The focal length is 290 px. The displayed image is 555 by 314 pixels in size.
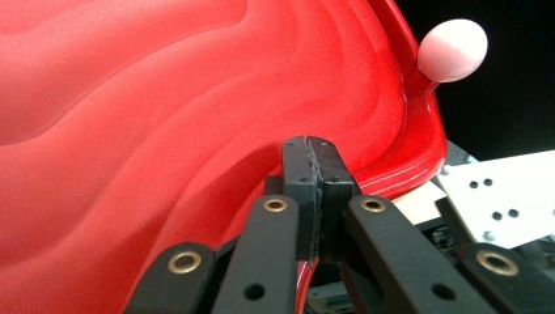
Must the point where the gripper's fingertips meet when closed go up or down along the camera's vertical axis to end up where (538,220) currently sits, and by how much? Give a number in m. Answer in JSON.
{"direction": "down", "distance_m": 0.025}

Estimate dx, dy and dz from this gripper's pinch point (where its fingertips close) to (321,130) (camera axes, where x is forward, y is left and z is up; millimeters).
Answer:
(17, -10, 20)

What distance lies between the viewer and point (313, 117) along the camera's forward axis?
134 mm

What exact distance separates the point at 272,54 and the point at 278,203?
8.5 cm

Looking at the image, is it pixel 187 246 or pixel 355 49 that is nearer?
pixel 187 246

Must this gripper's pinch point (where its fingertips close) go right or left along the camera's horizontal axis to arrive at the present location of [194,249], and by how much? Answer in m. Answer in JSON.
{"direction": "left", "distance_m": 0.028}

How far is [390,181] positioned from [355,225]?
0.045 metres

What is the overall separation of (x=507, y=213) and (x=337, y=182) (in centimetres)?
12.7

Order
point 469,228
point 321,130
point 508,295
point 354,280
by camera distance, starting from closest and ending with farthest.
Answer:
point 508,295, point 354,280, point 321,130, point 469,228

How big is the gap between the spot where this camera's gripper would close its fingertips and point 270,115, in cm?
2.8

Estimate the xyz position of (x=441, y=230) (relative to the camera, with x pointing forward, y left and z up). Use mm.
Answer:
(192, -112, -50)

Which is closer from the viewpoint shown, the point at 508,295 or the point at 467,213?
the point at 508,295

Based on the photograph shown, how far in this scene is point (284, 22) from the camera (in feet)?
0.455

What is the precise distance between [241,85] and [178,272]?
8.7 cm

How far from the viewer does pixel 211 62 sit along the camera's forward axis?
109 mm

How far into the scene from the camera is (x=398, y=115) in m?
0.159

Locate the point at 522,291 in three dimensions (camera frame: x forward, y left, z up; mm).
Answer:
(50, -43, -24)

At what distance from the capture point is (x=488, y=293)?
0.167ft

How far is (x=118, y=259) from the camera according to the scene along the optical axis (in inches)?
3.66

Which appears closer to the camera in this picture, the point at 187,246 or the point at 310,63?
the point at 187,246

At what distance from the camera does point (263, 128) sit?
108 millimetres

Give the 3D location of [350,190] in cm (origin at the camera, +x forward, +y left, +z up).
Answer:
(7.8, -2.0, -0.9)

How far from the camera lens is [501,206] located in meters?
0.149

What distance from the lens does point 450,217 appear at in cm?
16.7

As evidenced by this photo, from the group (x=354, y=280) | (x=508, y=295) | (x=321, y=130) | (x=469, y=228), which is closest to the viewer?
(x=508, y=295)

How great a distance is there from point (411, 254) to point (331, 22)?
0.133 metres

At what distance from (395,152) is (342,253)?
0.080 metres
